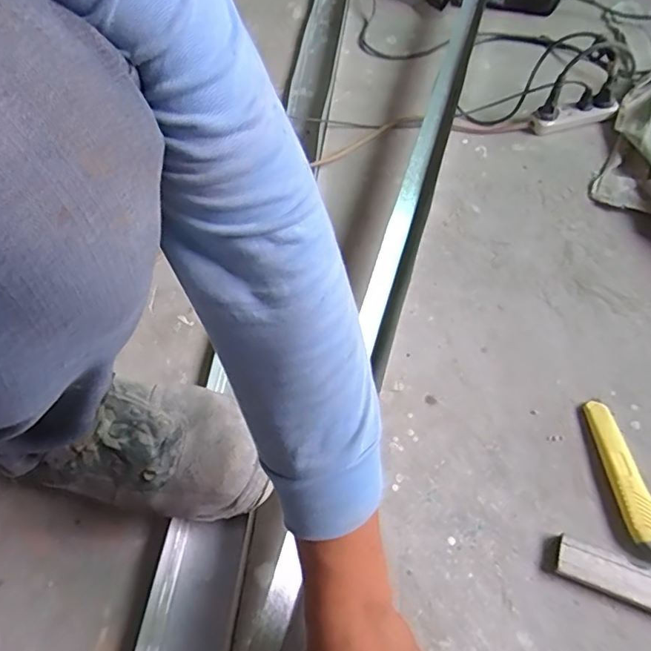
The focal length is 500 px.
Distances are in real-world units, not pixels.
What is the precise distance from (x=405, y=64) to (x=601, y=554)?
0.859 meters

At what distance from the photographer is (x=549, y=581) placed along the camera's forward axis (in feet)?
1.509

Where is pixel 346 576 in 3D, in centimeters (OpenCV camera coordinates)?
(1.4, 15.7, 32.7)

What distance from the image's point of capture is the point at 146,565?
19.30 inches

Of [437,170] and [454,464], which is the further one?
[437,170]

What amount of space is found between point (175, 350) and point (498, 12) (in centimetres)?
98.3

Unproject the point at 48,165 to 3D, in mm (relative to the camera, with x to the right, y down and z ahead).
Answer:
(-81, -47, 146)

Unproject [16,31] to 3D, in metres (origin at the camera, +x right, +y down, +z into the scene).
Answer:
(-0.088, -0.084, 0.141)

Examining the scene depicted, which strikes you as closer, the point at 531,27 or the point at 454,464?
the point at 454,464

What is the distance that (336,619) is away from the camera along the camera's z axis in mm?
328

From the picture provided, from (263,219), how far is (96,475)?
1.093 feet

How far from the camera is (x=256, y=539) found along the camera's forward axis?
491 mm

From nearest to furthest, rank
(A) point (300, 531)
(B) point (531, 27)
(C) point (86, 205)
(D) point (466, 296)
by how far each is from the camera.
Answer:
(C) point (86, 205)
(A) point (300, 531)
(D) point (466, 296)
(B) point (531, 27)

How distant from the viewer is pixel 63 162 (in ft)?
0.488

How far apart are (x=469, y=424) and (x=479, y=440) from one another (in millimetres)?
19

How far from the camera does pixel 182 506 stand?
0.473 metres

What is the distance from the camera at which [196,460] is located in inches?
18.52

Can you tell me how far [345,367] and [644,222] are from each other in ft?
1.971

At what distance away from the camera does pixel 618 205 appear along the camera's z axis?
0.711 metres

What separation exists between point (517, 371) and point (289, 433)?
0.361 m

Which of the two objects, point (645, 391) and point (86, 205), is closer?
point (86, 205)

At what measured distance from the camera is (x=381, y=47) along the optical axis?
0.995 metres

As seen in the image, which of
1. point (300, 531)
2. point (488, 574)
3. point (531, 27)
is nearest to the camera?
point (300, 531)
